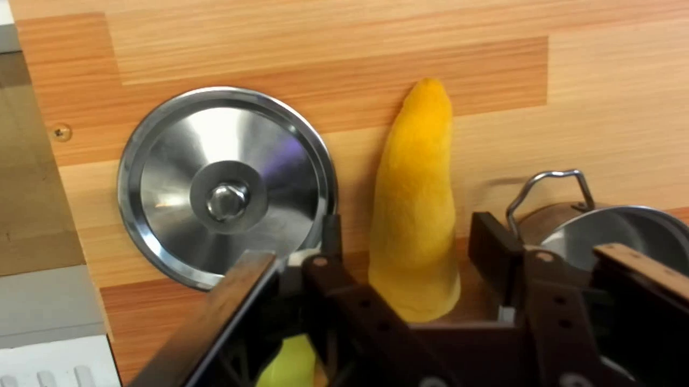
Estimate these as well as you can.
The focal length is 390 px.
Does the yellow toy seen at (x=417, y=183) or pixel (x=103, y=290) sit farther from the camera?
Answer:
pixel (x=103, y=290)
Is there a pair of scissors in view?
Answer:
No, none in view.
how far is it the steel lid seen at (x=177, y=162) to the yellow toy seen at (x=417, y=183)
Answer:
4.3 inches
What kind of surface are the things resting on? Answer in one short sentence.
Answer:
They are on a wooden surface with a striped plank pattern.
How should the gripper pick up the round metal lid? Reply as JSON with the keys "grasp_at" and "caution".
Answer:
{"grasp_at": "the knob in the centre", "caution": "grip firmly, as smooth metal can slip"}
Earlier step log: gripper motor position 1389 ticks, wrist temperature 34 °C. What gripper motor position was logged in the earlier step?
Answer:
1389 ticks
